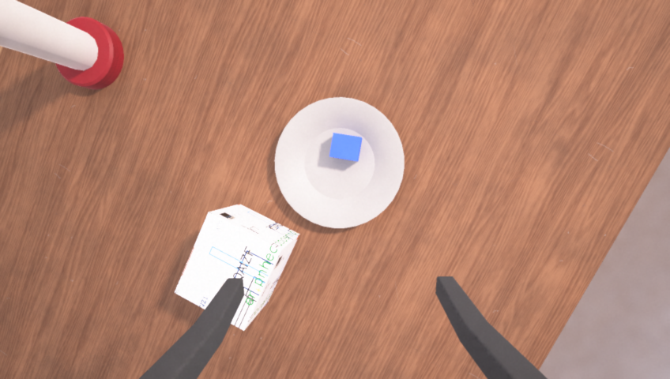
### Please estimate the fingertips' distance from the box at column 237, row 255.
Approximately 229 mm.

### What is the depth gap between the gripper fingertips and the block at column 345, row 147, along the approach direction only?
Approximately 250 mm.

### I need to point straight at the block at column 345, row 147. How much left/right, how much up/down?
9 mm right / 24 mm up.

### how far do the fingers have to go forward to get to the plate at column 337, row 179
Approximately 263 mm.

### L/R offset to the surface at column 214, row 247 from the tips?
134 mm left.

